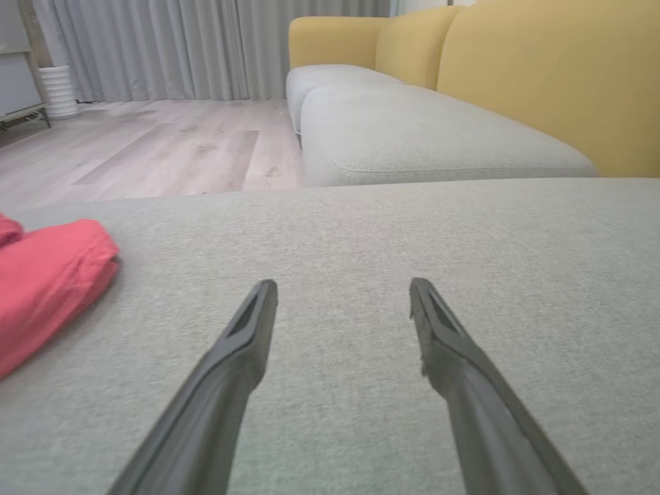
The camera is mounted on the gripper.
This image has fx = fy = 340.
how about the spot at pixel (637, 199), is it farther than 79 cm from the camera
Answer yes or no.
no
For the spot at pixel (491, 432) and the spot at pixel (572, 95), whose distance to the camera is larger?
spot at pixel (572, 95)
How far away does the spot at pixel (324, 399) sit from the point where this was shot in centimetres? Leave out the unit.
15.7
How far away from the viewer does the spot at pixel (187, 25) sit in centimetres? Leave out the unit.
307.4
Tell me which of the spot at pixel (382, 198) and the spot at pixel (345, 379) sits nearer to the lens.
spot at pixel (345, 379)
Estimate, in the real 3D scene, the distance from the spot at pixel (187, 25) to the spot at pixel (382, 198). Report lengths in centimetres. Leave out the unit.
359.2
